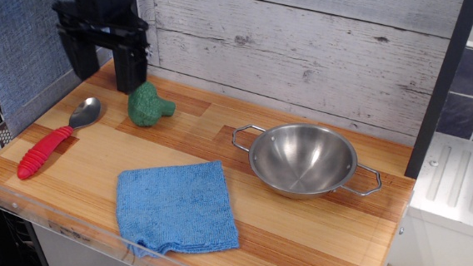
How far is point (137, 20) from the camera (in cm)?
42.5
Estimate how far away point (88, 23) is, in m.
0.428
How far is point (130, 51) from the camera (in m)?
0.427
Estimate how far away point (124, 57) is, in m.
0.430
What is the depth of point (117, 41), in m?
0.438
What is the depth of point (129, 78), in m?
0.445
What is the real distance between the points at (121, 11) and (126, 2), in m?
0.009
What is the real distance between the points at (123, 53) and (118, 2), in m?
0.045
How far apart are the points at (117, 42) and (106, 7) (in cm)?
3.0
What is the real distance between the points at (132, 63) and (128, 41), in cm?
1.8
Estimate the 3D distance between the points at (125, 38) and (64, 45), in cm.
7.1
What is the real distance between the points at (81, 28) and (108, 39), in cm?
3.7
